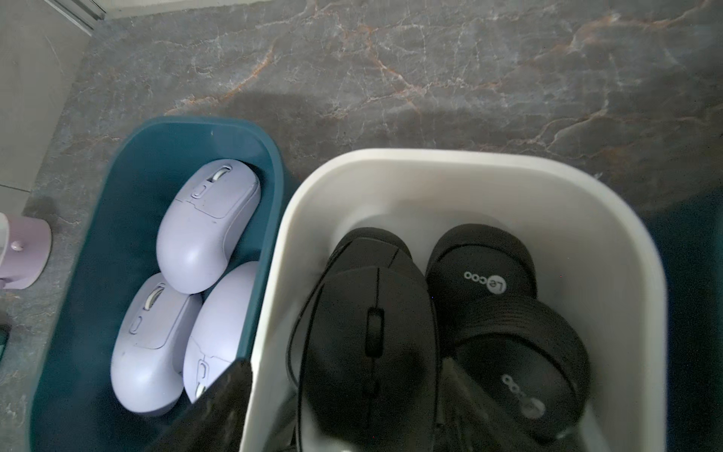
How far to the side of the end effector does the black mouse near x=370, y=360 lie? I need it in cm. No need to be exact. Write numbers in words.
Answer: one centimetre right
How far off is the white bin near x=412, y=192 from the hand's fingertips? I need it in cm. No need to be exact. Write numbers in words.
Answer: nine centimetres
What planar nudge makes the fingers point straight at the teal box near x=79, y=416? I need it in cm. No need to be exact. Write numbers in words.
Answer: twenty-one centimetres left, twelve centimetres down
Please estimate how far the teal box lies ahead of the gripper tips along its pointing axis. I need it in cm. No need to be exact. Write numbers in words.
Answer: five centimetres
